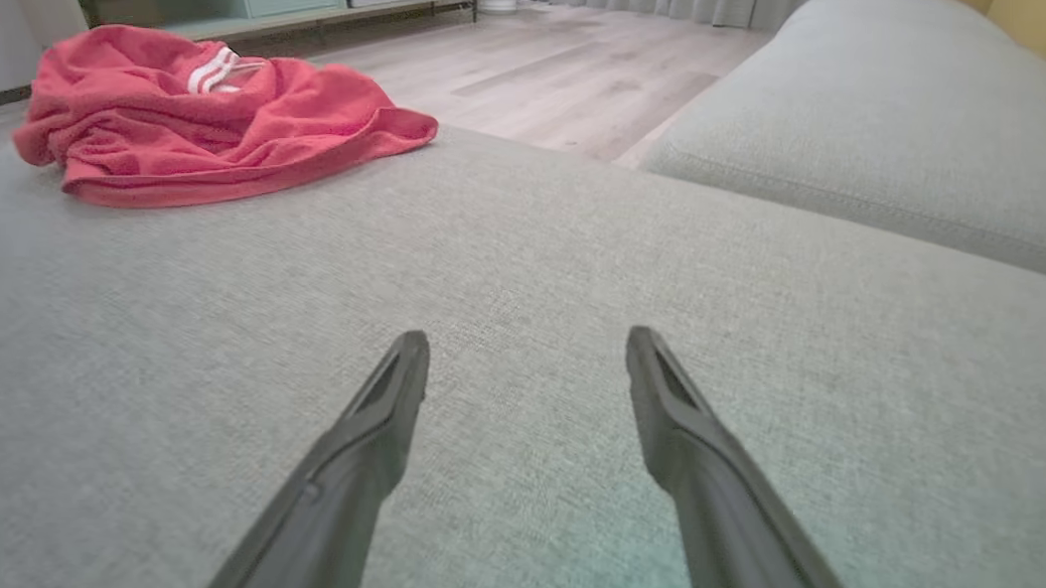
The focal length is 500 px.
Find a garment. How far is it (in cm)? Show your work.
Location: (196, 119)
Edges: (30, 98), (363, 163)
Span in pixels = sqrt((363 - 30)^2 + (163 - 98)^2) = 339 px
True span: about 19.3 cm
Depth = focal length * true span / span in pixels = 500 * 19.3 / 339 = 28.5 cm
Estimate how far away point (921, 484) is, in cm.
14.1
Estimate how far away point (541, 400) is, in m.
0.16
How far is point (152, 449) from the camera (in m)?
0.15
